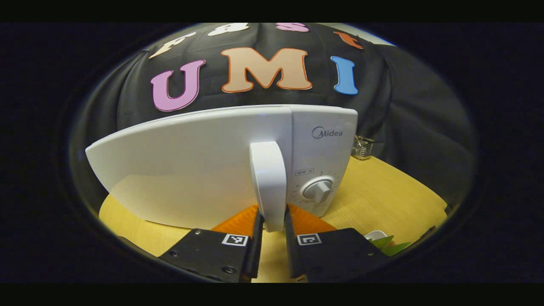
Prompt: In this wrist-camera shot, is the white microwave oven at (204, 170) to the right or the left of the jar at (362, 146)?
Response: left

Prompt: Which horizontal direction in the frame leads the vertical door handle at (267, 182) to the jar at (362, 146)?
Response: right

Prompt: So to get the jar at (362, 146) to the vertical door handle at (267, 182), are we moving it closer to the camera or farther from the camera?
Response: closer

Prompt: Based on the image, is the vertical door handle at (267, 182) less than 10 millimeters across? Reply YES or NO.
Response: NO

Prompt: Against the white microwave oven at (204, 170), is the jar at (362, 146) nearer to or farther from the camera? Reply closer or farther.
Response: farther

